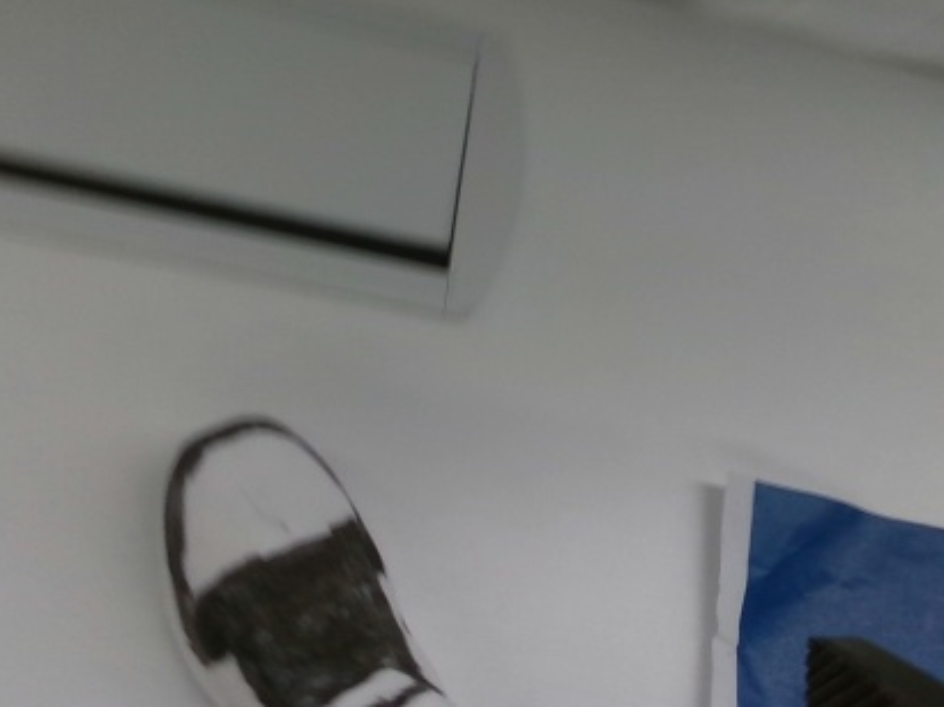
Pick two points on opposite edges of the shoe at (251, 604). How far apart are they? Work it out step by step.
Physical size ≈ 5.7 cm
Opposite edges: (181, 638), (374, 546)
Apparent size = √((374 − 181)² + (638 − 546)²) = 214 px
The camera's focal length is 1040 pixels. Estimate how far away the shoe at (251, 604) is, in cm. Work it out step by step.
Depth = focal length × physical size / apparent size = 1040 × 5.7 / 214 = 27.7 cm
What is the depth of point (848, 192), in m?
0.40
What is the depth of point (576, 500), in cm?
33.1
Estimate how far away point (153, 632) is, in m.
0.29
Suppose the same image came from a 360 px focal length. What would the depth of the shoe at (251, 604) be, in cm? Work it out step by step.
Depth = focal length × physical size / apparent size = 360 × 5.7 / 214 = 9.6 cm
